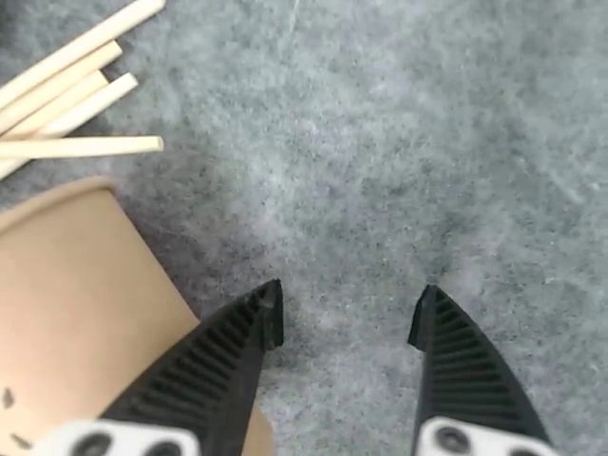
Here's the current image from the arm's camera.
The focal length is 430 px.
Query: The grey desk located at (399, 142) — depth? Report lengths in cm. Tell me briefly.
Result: I'd estimate 14.4 cm.
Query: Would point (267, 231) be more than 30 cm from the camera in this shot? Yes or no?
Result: no
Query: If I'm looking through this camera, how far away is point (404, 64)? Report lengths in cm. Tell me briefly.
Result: Point (404, 64) sits about 14.2 cm away.
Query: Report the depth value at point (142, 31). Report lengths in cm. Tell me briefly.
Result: 14.3 cm.
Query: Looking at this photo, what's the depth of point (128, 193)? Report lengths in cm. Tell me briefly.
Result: Its depth is about 14.7 cm.
